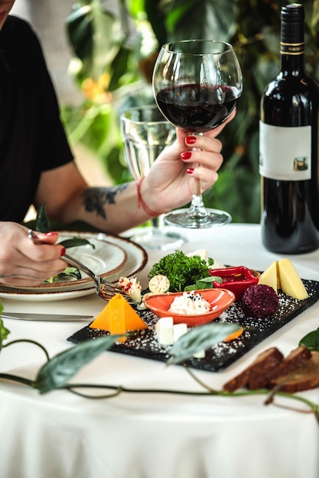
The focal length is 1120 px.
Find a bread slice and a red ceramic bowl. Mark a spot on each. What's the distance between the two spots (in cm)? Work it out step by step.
Bread slice: pixel (256, 371), depth ≈ 102.4 cm
Red ceramic bowl: pixel (191, 321), depth ≈ 112.1 cm
Offset across the image ≈ 6.9 cm
Depth offset = 112.1 - 102.4 = 9.7 cm
Distance = √(offset across the image² + depth offset²) = √(6.9² + 9.7²) = 11.9 cm
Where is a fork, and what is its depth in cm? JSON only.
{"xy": [99, 280], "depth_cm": 123.0}
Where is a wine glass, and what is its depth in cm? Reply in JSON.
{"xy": [197, 104], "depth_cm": 127.7}
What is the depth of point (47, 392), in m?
1.00
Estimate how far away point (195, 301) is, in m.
1.13
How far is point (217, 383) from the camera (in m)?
1.04
